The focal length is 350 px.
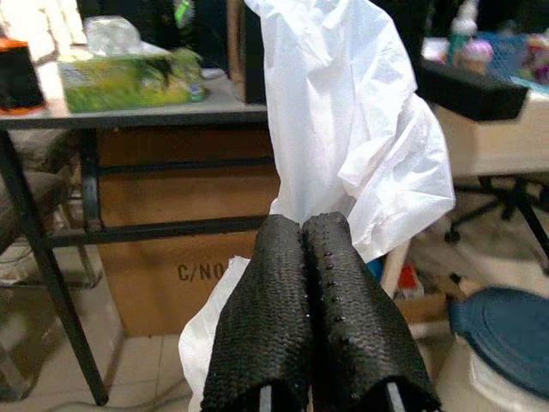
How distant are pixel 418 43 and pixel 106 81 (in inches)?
17.18

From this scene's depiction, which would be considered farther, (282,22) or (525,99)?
(525,99)

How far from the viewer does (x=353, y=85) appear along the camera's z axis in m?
0.111

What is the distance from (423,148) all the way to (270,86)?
0.057 m

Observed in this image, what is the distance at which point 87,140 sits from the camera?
0.594 m

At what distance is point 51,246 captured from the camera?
59.9 cm

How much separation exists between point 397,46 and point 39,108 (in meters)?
0.510

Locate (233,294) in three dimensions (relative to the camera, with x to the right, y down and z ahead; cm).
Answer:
(-0.8, 1.8, 6.6)

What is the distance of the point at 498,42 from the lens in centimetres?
58.4

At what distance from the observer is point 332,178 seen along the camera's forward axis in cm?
10.9

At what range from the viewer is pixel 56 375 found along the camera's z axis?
2.813ft

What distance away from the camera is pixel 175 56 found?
1.571 ft

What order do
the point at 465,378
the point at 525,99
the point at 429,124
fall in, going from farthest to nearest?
the point at 465,378, the point at 525,99, the point at 429,124

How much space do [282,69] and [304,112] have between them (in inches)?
0.57

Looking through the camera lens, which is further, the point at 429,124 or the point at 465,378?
the point at 465,378

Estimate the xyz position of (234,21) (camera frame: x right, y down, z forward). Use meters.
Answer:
(-0.068, -0.301, 0.581)

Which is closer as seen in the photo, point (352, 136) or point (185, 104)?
point (352, 136)

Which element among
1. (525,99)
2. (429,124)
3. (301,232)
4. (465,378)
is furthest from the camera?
(465,378)

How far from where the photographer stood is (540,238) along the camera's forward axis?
3.971 feet

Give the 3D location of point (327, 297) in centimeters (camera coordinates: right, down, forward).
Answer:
(0.9, 1.7, 6.2)

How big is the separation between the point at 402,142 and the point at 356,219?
0.099ft

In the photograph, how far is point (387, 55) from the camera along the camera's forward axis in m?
0.110

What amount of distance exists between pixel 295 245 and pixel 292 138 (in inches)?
1.72
